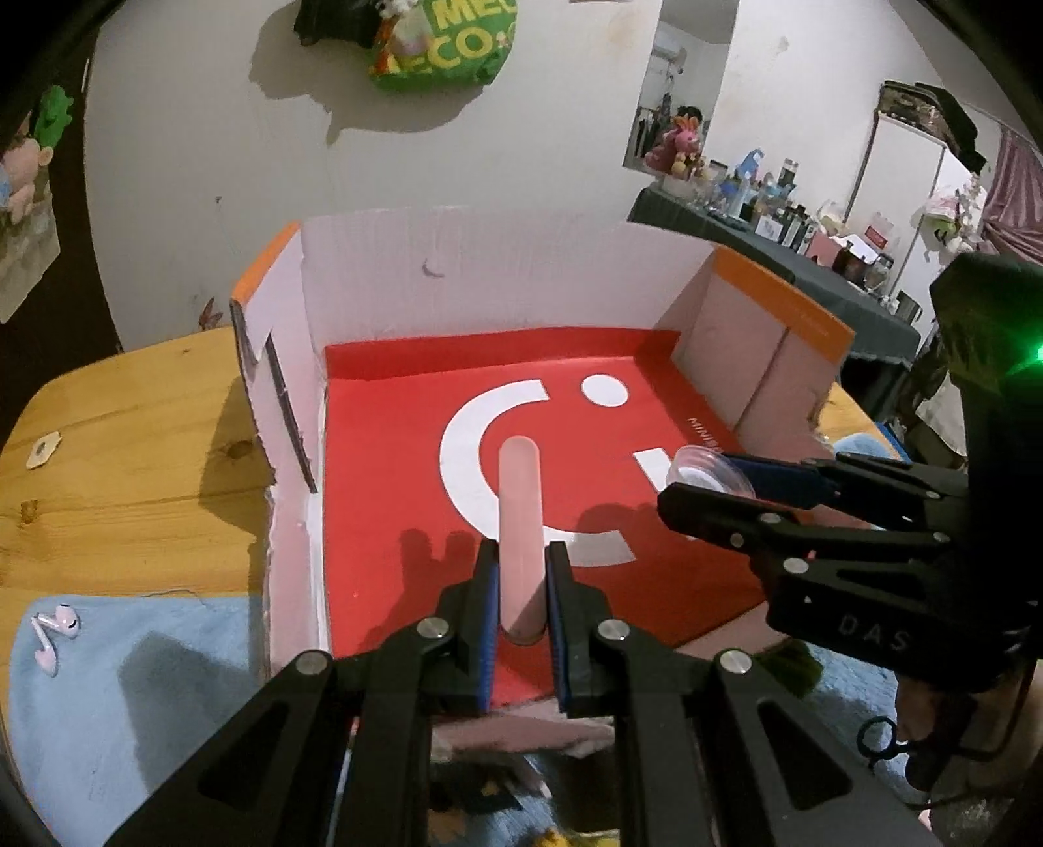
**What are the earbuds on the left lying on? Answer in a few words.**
A light blue cloth

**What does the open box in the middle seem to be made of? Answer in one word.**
Cardboard

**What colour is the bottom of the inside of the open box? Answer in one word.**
Red

